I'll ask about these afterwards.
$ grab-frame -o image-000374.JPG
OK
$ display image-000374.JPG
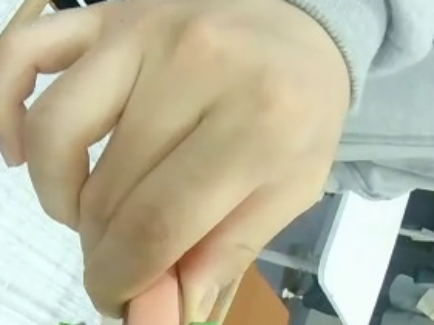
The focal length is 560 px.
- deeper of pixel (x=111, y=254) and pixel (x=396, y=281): Pixel (x=396, y=281)
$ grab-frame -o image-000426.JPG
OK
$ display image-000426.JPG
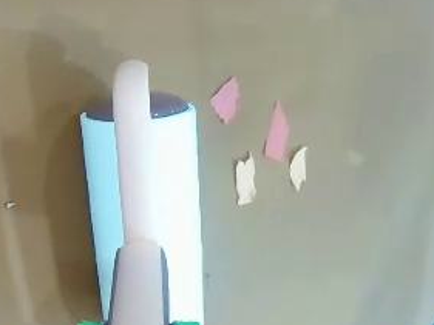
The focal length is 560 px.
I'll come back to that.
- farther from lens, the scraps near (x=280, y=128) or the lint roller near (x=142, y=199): The scraps
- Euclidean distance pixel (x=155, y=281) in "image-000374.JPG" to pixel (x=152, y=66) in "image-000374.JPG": 6 cm
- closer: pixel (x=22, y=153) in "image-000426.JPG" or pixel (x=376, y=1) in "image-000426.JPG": Pixel (x=22, y=153) in "image-000426.JPG"
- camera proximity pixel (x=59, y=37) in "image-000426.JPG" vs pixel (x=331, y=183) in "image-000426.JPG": Pixel (x=59, y=37) in "image-000426.JPG"
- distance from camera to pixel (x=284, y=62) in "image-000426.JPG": 35 cm
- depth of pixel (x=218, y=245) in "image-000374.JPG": 18 cm
